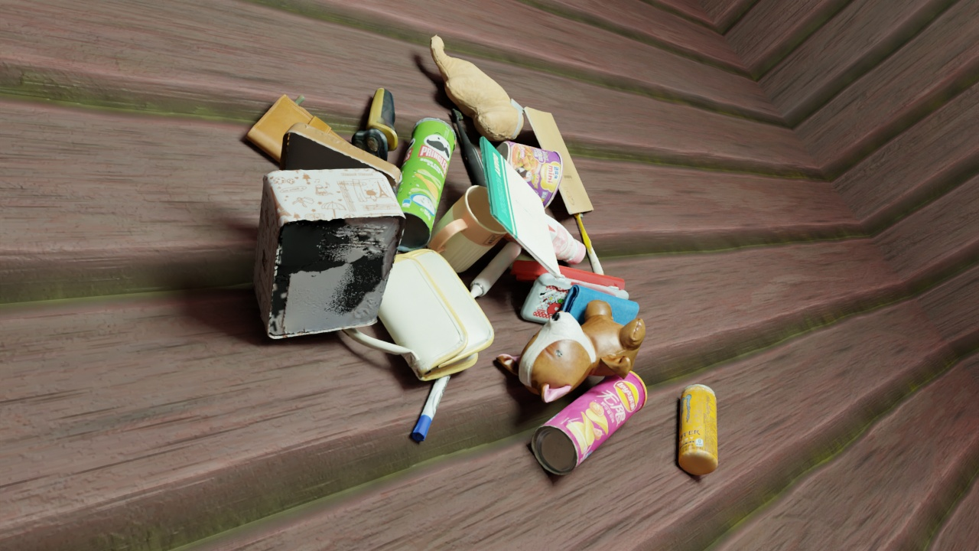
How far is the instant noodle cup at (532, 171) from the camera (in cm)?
118.9
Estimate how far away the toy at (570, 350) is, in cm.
96.6
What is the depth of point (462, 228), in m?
0.950
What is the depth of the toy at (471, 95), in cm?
126.3
